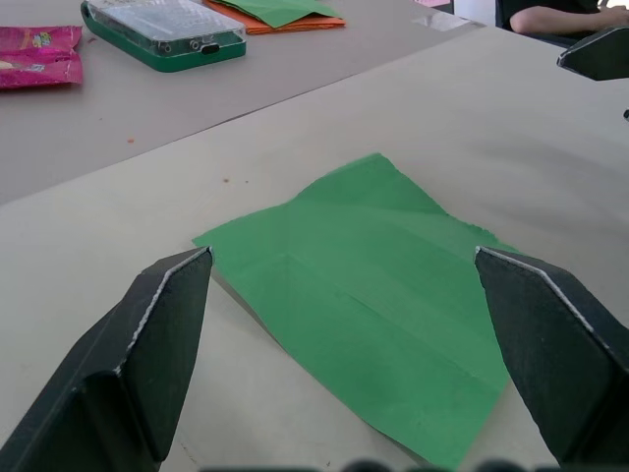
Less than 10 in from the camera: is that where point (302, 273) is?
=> Yes
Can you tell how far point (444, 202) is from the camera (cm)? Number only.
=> 25
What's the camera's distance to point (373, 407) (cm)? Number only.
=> 15
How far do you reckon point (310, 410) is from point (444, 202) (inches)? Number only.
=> 6
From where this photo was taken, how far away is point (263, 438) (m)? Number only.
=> 0.14
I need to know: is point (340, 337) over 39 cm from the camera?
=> No
